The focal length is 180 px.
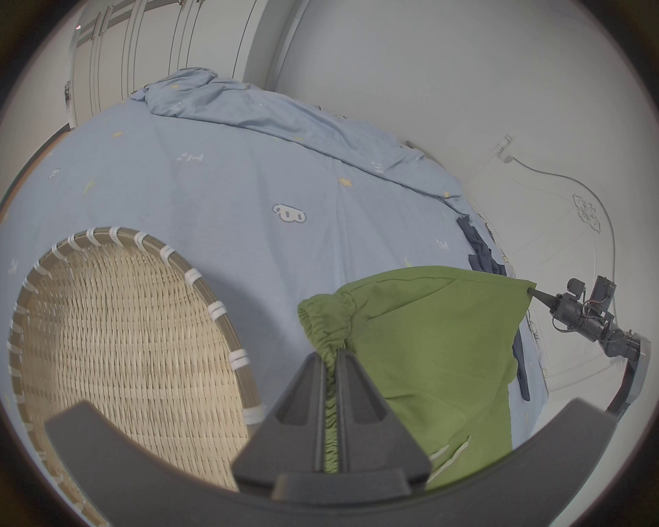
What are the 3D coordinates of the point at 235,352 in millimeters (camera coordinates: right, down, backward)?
(-49, 47, -80)

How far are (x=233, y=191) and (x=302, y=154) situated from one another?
0.713 feet

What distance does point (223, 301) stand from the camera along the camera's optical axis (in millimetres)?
161

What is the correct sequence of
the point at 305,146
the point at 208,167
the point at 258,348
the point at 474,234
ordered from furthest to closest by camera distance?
the point at 474,234, the point at 305,146, the point at 208,167, the point at 258,348

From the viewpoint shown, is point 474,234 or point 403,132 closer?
point 474,234

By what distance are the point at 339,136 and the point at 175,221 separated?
47.4 centimetres

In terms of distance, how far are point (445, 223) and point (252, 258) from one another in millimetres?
601

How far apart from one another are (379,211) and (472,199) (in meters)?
1.09

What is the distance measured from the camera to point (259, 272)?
194mm

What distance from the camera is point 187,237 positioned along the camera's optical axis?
0.17 metres

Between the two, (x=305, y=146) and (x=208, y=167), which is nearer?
(x=208, y=167)

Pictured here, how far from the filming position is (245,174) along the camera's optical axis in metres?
0.27

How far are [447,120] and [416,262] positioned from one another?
5.283ft

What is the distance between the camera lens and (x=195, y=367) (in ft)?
0.36

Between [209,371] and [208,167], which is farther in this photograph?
[208,167]

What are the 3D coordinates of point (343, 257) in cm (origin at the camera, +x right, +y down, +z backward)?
(2.0, -0.8, -25.7)

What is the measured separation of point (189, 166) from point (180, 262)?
25.8cm

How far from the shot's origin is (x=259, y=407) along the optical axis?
0.235ft

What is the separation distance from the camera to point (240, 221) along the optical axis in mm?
218

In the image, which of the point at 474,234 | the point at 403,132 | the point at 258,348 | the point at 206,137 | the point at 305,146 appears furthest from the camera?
the point at 403,132

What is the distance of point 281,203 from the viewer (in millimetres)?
265

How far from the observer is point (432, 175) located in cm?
60.0

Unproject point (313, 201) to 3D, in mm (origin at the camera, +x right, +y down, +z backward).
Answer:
(-29, -108, -298)
